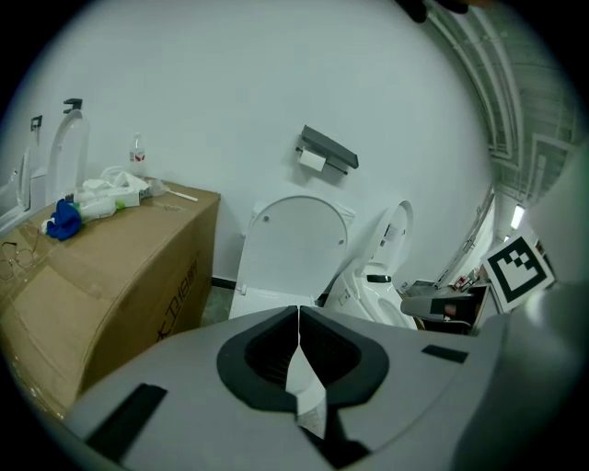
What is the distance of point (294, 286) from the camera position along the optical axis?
0.54 m

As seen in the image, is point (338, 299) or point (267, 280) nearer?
point (267, 280)

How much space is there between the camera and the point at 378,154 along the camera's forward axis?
62.8 cm

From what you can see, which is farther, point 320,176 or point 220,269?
point 220,269

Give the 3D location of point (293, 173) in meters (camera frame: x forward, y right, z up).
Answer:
(0.629, -0.012, 0.301)

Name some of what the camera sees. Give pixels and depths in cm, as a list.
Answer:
- raised lid (297, 243): 46.2 cm

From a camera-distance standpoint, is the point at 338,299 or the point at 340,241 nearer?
the point at 340,241

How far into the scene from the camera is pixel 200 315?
0.62m

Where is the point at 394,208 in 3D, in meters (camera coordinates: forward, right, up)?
(0.692, 0.564, 0.161)

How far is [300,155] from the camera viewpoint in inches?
21.80

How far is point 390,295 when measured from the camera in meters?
0.79

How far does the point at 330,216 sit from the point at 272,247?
0.22 metres

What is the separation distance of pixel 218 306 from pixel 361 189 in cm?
113.5

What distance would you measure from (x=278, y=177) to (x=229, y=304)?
0.86 m

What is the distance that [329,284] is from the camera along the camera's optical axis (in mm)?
1064

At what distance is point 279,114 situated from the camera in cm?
48.3

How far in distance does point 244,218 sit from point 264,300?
0.42 m

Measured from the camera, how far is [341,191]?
2.344 ft
